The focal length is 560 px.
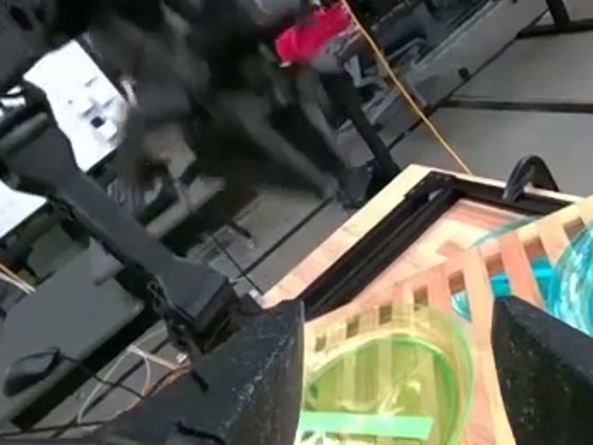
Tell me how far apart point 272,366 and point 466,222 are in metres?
0.68

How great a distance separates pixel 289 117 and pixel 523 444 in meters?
0.29

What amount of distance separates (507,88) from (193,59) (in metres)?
3.08

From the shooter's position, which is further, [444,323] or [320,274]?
[320,274]

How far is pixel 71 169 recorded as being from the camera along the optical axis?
627mm

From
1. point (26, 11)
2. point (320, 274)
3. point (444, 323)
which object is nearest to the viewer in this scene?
point (444, 323)

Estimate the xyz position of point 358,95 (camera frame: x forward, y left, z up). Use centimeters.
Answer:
(337.0, -38.4, 77.1)

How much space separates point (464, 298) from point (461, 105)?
315.0cm

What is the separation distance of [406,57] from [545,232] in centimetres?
348.0

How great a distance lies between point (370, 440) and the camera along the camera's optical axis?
0.982 ft

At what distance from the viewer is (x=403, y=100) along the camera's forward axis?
3.62 m

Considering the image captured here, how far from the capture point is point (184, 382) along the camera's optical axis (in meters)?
0.07

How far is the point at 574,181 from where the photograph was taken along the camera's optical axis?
2.08 m

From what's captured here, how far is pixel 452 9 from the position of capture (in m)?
3.74

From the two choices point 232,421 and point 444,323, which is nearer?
point 232,421

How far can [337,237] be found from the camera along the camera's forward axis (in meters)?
0.90

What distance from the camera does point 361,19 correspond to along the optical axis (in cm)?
235.9

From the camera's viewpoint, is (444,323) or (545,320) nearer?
(545,320)

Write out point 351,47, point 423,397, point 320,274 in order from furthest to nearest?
point 351,47 → point 320,274 → point 423,397

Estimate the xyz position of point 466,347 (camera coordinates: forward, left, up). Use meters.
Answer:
(0.310, -0.097, -0.071)

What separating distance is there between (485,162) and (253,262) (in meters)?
1.43

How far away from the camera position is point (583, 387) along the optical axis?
0.224ft

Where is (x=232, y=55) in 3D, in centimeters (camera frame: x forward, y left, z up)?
(35.1, 3.8, 10.3)
